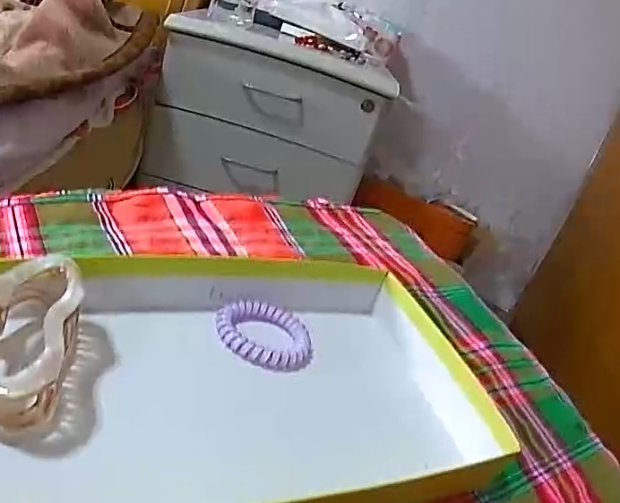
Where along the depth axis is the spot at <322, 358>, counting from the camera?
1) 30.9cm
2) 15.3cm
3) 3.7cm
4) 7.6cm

1

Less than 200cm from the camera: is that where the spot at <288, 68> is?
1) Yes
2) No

1

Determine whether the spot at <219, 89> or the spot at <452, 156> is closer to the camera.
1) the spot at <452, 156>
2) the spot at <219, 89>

2

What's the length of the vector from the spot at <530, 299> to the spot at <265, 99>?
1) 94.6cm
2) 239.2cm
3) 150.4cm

1

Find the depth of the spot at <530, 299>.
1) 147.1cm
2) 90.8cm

1

